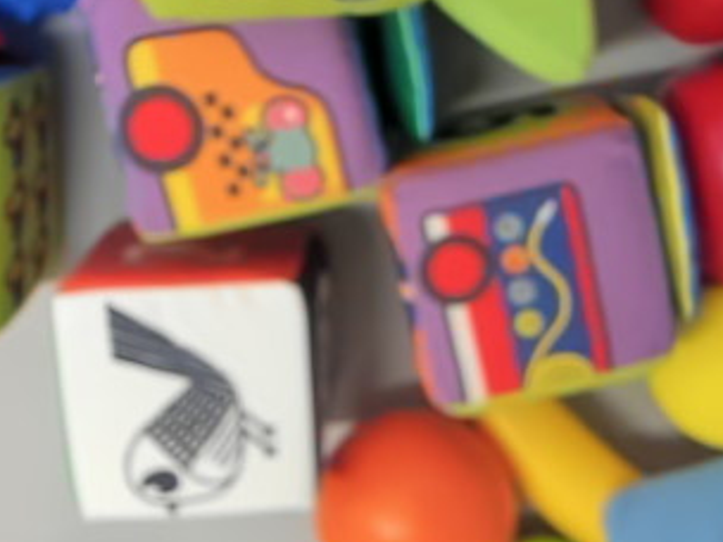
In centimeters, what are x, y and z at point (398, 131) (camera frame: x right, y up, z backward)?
(1.1, 4.4, -41.6)

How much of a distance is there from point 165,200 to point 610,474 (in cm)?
18.1

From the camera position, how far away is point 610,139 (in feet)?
1.202

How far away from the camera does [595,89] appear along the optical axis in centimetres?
43.2

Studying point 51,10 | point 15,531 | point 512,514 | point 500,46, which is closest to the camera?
point 500,46

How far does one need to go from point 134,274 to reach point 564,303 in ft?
0.420

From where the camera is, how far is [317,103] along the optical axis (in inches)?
14.22

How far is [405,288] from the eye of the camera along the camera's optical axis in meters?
0.379

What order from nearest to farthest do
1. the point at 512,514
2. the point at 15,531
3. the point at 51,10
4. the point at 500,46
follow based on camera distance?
the point at 500,46, the point at 51,10, the point at 512,514, the point at 15,531

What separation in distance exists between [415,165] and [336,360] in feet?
0.352

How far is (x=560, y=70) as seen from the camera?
36.0 cm

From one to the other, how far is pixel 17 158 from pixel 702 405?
0.225m

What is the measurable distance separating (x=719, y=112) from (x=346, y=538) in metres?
0.175

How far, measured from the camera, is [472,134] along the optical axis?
402mm

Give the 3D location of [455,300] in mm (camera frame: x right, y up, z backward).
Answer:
(27, -9, -376)

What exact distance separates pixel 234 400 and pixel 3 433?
135mm

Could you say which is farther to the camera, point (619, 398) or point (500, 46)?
point (619, 398)

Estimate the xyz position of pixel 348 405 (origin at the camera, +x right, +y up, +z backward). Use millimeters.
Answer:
(-6, -49, -470)

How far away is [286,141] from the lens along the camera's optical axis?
0.365 m

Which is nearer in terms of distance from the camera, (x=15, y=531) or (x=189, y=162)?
(x=189, y=162)

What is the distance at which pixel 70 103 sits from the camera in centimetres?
44.0

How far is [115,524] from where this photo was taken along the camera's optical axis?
1.602 feet
